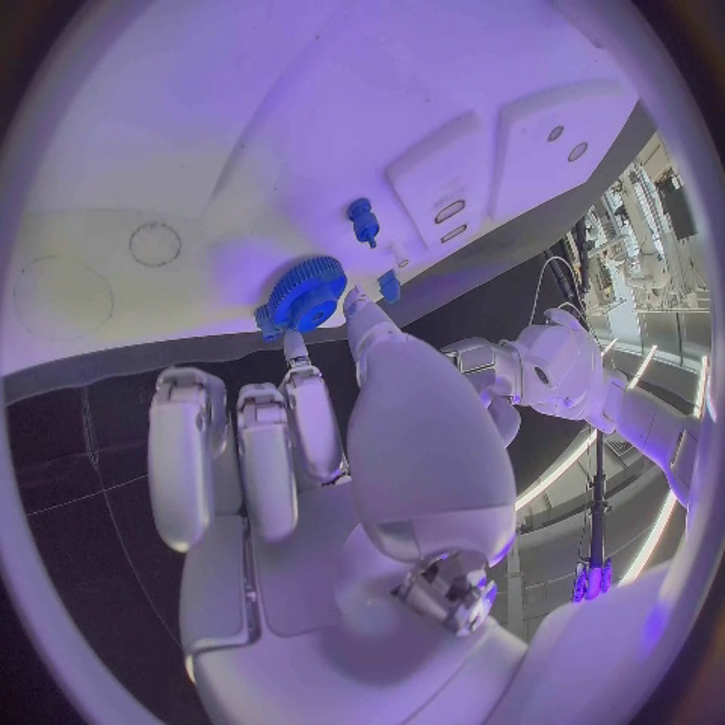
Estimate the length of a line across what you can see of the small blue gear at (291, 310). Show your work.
True span ≈ 7.8 cm
Edges: (264, 338), (339, 263)
Span in the image = √((339 − 264)² + (338 − 263)²) = 106 px
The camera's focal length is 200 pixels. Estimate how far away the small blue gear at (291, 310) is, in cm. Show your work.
Depth = focal length × true span / span in the image = 200 × 7.8 / 106 = 14.7 cm
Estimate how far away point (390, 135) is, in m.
0.065
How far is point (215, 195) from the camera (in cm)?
5.6
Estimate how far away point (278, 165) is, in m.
0.061
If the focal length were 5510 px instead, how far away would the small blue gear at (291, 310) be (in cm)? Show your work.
Depth = focal length × true span / span in the image = 5510 × 7.8 / 106 = 405.5 cm
